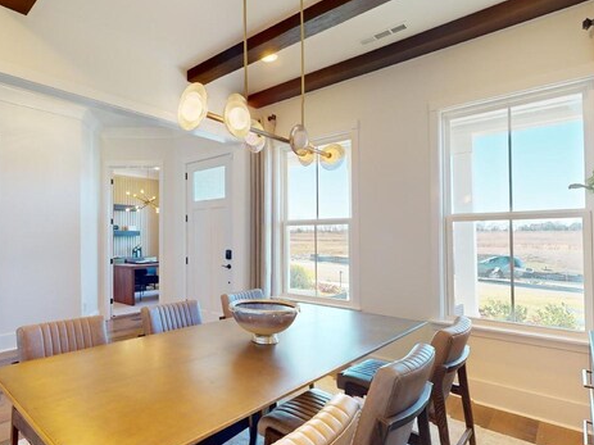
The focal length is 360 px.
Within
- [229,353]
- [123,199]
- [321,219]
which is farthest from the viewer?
[123,199]

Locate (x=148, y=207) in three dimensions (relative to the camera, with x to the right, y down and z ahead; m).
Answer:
(-4.32, -0.44, 10.07)

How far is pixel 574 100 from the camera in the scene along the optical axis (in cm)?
297

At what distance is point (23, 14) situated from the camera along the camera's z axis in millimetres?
2491

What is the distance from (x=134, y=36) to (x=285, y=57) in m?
1.45

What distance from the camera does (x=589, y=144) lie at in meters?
2.83

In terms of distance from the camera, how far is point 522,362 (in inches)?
117

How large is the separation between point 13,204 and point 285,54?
11.7 ft

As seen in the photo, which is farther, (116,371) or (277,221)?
(277,221)

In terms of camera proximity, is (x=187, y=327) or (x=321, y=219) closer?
(x=187, y=327)

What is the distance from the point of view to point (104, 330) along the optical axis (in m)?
1.95

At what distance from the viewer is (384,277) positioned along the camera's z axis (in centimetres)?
365

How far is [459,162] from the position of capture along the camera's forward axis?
342cm

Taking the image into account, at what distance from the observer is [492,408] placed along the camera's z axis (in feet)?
9.89

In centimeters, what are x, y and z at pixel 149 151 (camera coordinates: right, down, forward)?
(-235, -112, 555)

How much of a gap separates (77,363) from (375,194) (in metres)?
2.96

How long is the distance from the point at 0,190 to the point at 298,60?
12.1ft

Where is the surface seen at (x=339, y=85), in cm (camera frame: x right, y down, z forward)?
(43, -148, 401)

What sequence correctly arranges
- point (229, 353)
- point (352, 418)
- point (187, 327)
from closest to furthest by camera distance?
1. point (352, 418)
2. point (229, 353)
3. point (187, 327)

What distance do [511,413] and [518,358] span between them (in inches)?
16.6

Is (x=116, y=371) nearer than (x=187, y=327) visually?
Yes

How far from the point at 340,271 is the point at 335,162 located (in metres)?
1.58

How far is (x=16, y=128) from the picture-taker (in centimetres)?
404
